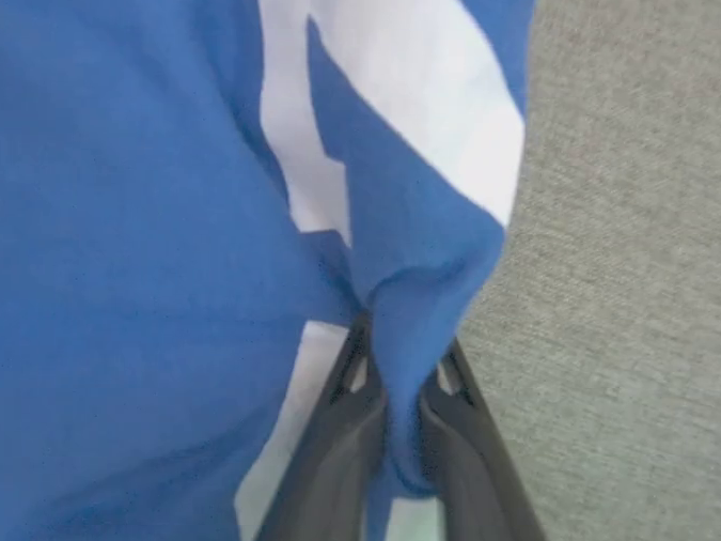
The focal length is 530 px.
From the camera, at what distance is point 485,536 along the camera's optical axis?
6.0cm

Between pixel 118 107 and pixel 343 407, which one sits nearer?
pixel 343 407

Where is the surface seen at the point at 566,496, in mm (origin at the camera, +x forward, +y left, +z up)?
(119, -47, -52)

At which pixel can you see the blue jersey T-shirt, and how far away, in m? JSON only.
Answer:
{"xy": [18, 214], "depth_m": 0.111}

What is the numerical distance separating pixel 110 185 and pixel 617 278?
0.11m

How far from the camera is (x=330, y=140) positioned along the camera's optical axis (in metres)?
0.10

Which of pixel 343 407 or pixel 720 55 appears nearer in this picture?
pixel 343 407

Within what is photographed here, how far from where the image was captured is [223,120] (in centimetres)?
10.5

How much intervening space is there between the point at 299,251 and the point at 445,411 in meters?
0.04

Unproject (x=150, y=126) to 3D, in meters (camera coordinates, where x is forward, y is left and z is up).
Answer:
(0.105, 0.041, 0.028)

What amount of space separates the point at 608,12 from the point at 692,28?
0.066 ft

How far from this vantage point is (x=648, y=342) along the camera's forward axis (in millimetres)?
116

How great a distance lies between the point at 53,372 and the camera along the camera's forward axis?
0.376 ft

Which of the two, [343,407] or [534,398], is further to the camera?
[534,398]

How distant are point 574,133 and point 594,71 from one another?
0.01 m

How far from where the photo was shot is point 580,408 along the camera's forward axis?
0.385 ft

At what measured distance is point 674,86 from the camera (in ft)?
0.38

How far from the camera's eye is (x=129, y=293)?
0.363 feet
